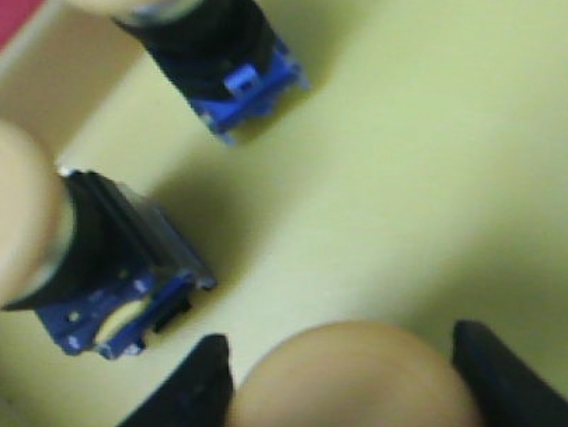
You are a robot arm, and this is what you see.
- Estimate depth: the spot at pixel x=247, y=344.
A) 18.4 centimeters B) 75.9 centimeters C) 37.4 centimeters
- A) 18.4 centimeters
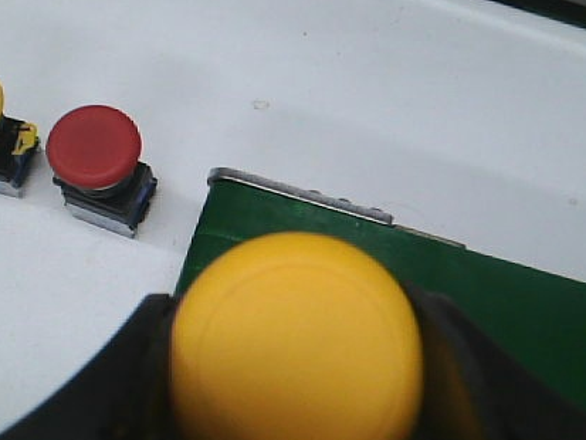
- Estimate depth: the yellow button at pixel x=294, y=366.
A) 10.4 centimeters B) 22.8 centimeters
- A) 10.4 centimeters
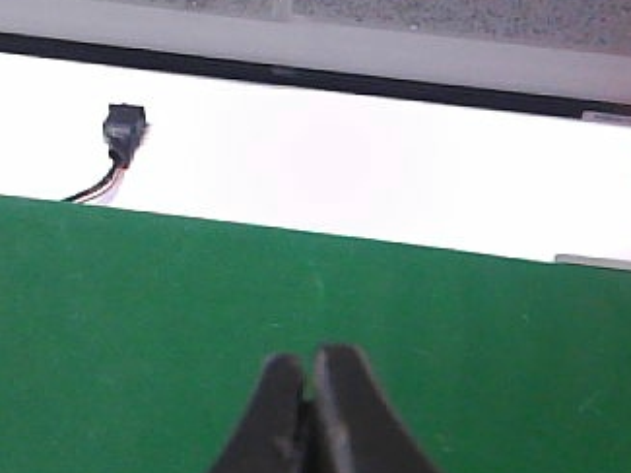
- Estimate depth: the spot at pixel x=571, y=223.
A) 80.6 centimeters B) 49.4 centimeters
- B) 49.4 centimeters
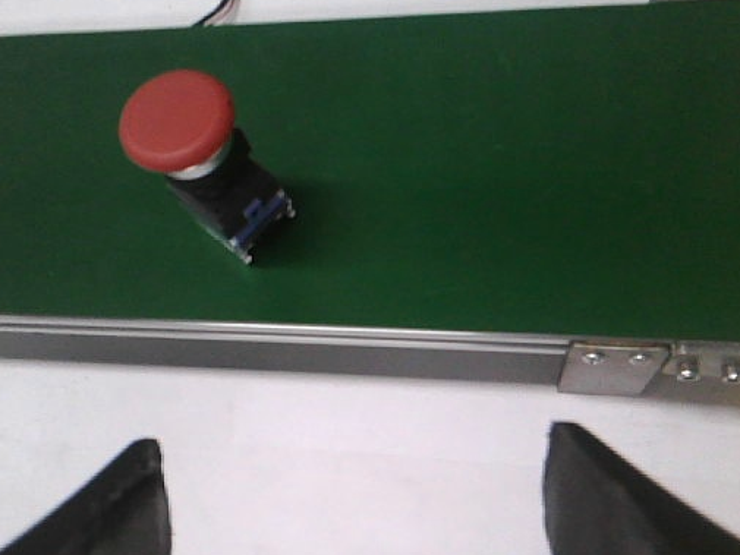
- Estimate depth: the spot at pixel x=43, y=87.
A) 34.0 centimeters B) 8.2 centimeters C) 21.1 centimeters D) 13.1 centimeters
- A) 34.0 centimeters
